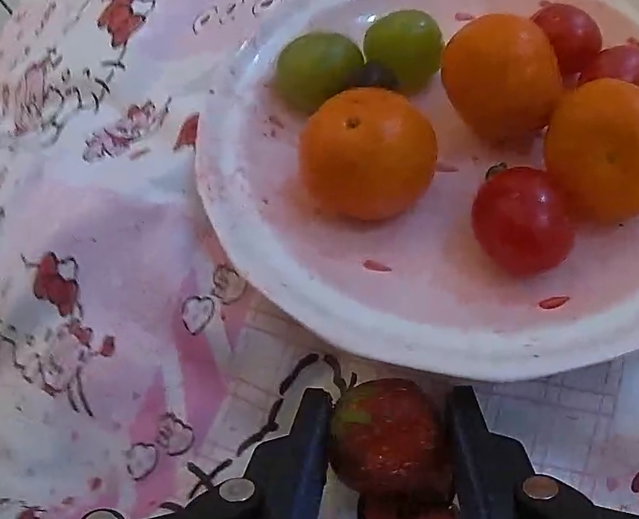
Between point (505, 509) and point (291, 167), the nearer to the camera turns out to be point (505, 509).
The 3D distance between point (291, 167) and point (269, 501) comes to 120 millimeters.
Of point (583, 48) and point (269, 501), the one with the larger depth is point (583, 48).
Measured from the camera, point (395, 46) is 163 millimeters away.
